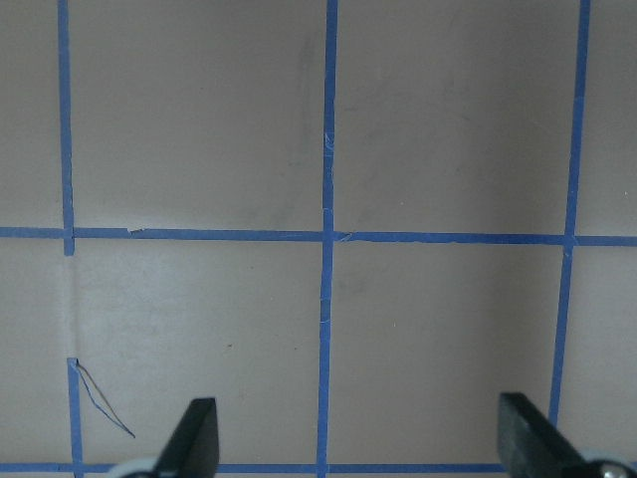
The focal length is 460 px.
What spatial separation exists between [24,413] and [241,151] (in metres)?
0.339

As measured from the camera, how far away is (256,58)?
42.8 centimetres

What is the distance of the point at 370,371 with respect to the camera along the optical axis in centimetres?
46.6

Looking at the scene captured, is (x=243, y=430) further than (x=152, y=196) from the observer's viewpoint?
Yes

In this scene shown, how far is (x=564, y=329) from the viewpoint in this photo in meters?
0.468

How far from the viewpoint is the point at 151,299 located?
450mm

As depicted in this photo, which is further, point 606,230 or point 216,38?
point 606,230

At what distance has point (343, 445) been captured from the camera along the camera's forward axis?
47.4 centimetres

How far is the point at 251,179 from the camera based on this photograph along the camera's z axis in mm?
440

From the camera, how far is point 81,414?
46.1 cm

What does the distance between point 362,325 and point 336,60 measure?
0.836ft

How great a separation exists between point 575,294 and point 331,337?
0.816 ft

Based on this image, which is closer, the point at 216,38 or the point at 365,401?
the point at 216,38

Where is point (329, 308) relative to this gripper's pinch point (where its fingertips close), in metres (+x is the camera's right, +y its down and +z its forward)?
(-0.002, 0.011, 0.297)

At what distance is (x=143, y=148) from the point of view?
0.433 meters

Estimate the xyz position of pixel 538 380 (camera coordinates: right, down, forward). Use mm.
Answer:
(224, 145, 474)

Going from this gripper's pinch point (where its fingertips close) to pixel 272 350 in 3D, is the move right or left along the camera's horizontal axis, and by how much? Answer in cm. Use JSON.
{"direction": "left", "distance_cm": 6.0}

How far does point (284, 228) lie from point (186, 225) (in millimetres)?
93

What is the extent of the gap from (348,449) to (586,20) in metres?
0.479

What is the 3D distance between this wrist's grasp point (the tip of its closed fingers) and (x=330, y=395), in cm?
32.3

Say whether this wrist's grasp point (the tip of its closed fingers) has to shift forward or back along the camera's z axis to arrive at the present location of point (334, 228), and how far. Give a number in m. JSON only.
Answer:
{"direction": "forward", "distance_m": 0.288}

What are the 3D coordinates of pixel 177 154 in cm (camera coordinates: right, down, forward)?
(-13.4, -7.9, 43.5)

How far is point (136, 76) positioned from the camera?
42.6 centimetres

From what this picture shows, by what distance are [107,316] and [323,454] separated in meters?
0.257

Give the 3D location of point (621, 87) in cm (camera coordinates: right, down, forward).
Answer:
(28.9, -14.6, 44.2)
